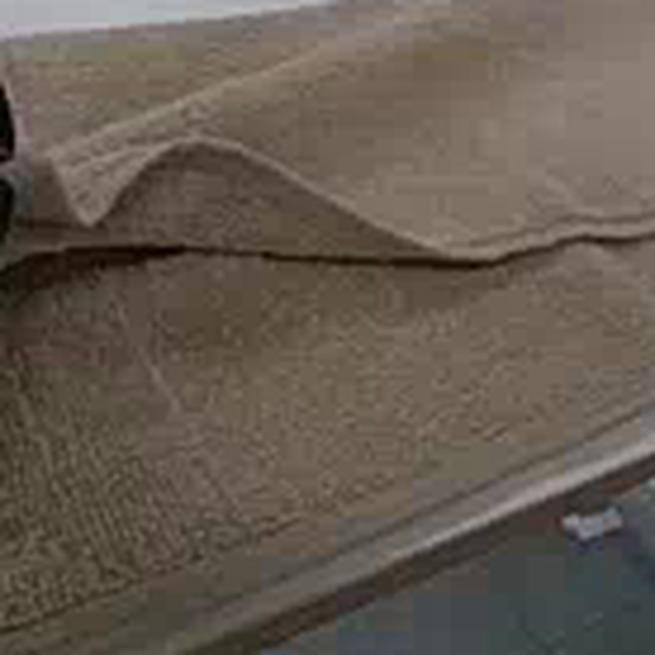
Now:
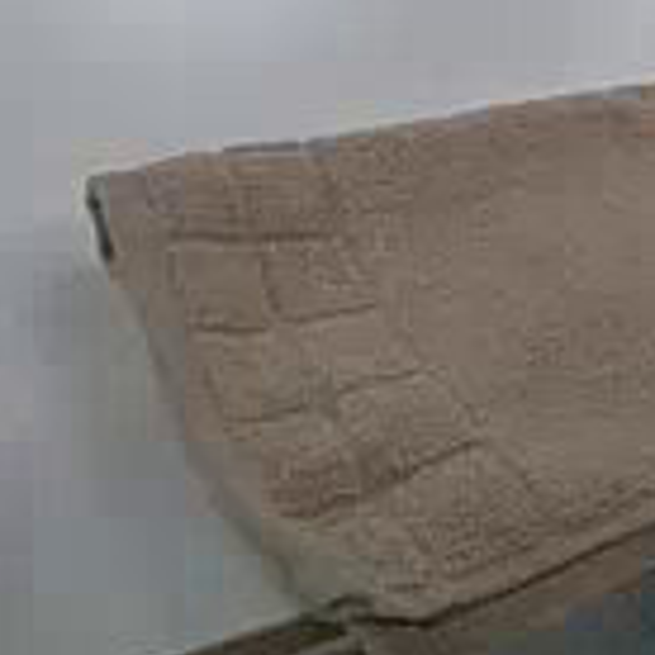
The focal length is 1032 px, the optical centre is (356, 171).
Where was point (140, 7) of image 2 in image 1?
out of view
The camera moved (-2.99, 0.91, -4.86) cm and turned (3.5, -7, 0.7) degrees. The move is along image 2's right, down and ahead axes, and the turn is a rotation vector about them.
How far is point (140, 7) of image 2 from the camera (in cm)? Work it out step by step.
In image 1: out of view, so can't triangulate
Estimated depth ≈ 43.0 cm
